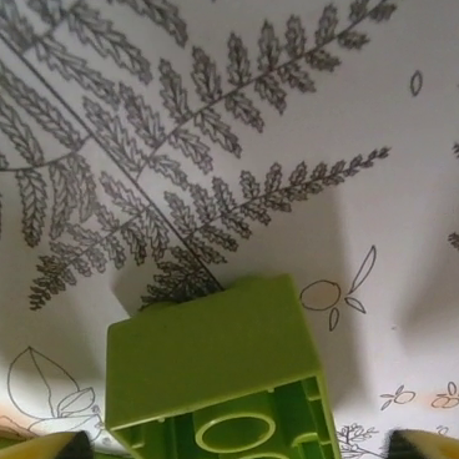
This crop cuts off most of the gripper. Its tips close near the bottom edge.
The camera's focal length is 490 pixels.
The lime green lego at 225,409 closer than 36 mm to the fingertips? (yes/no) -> yes
